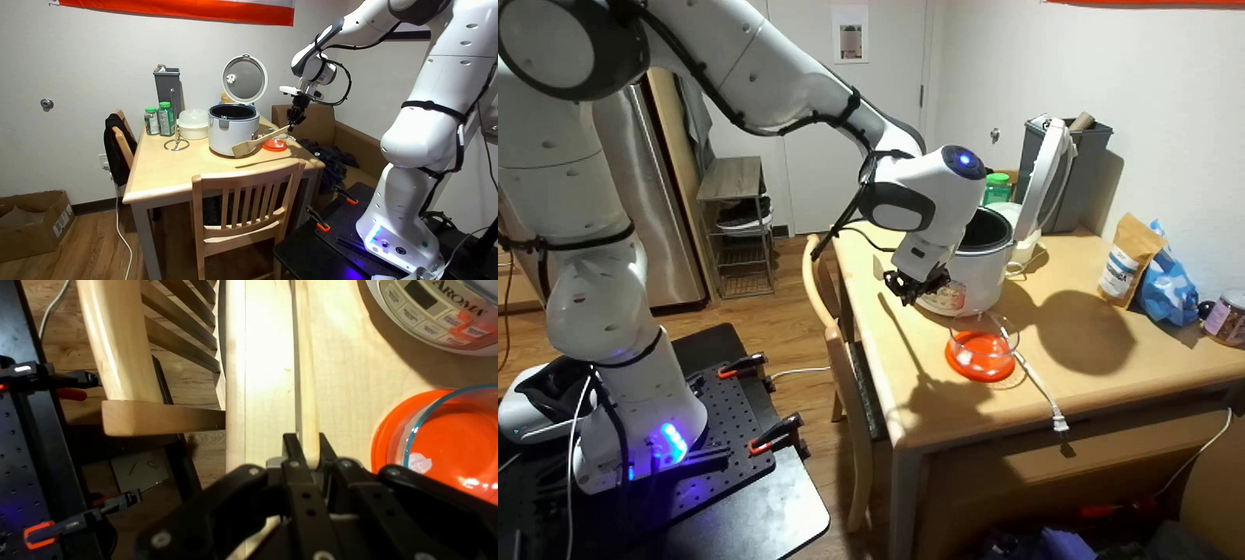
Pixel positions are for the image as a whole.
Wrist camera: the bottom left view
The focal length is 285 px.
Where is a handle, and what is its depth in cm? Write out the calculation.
Position in the image: (308, 377)
Edge pixels: (294, 374), (314, 372)
Apparent size = √((314 − 294)² + (374 − 372)²) = 20 px
Actual size ≈ 1.2 cm
Distance from the camera = focal length × actual size / apparent size = 285 × 1.2 / 20 = 17.1 cm
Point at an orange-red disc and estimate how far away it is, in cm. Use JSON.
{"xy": [408, 405], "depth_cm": 33.7}
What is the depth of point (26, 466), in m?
0.389
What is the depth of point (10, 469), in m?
0.385
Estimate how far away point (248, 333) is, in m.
0.358
